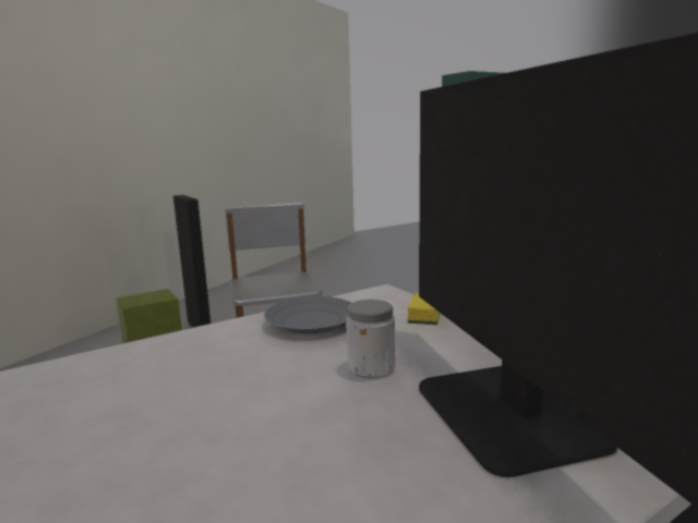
closer: the monitor seen at [569, 259] or the sponge seen at [421, 312]: monitor
the plate seen at [309, 314] depth estimate (mm): 1018
3D dist the monitor seen at [569, 259] to the jar seen at [371, 338] (mm): 320
depth separation pixel [681, 439] to the jar seen at [371, 338] (mm): 339
the plate seen at [309, 314] / pixel [618, 363] distance (mm): 654
pixel [467, 303] depth (mm): 716
pixel [666, 438]-pixel [399, 295] closer to camera: pixel [666, 438]
